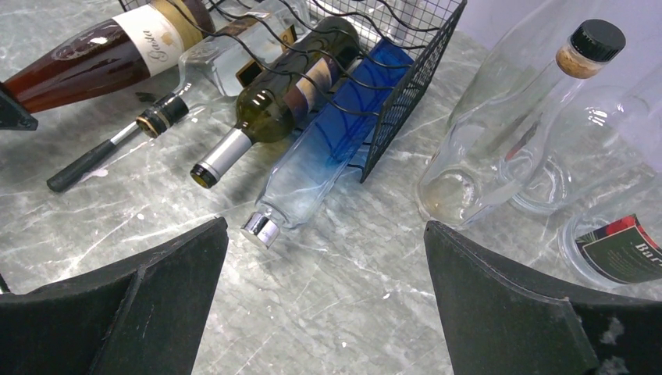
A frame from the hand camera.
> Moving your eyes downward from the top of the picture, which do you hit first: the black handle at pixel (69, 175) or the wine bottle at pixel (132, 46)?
The wine bottle.
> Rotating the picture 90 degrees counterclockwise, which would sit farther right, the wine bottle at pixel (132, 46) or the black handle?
The black handle.
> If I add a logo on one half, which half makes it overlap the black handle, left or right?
Left.
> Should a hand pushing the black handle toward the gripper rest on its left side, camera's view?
Yes.
